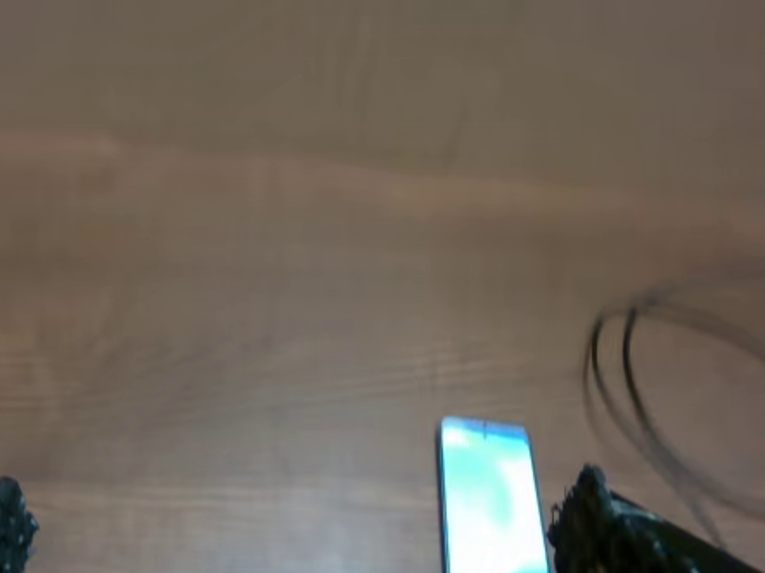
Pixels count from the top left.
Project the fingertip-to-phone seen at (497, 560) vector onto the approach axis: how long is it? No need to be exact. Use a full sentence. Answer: Only counting the approach direction, the phone seen at (497, 560) is forward of the fingertip plane by 0.21 metres.
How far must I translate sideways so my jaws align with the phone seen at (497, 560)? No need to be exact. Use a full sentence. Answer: The side offset from the fingertips to the phone seen at (497, 560) works out to 0.14 metres right.
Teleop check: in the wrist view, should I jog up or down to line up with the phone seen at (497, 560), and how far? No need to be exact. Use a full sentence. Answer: In the gripper's frame, the phone seen at (497, 560) sits relative to its pointing line, up or down, at 0.26 metres down.
